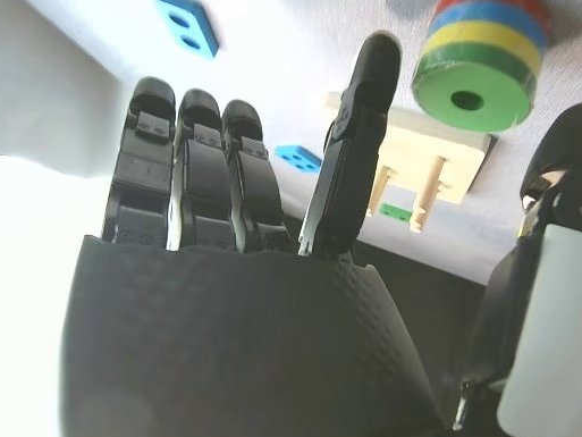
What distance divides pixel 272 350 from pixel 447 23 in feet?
0.40

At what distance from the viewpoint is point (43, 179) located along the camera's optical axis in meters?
0.42

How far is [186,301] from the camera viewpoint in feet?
0.23

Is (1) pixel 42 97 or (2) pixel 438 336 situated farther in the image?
(2) pixel 438 336

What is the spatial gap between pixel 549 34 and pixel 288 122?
219 millimetres

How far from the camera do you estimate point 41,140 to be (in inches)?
15.61

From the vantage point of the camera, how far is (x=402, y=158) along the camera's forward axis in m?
0.28

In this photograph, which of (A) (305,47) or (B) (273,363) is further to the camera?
(A) (305,47)

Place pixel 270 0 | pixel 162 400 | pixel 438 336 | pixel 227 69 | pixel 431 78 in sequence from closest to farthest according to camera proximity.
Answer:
pixel 162 400 < pixel 431 78 < pixel 270 0 < pixel 227 69 < pixel 438 336

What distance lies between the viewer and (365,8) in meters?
0.16

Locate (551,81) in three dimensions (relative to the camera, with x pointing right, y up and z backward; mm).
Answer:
(112, 59, -153)

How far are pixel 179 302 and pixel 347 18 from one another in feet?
0.51

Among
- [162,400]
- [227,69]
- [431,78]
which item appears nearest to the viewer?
[162,400]

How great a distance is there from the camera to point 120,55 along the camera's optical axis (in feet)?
1.07

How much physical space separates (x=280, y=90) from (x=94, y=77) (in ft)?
0.73

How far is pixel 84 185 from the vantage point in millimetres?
455

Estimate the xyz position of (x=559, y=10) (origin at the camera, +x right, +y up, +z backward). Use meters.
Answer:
(0.091, 0.071, -0.122)

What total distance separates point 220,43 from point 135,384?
0.23m

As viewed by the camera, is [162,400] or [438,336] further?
[438,336]

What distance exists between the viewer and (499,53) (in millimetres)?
115

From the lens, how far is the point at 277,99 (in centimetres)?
29.4

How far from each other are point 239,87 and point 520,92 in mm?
221

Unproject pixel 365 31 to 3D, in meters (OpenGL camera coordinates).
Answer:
(0.035, 0.087, -0.178)
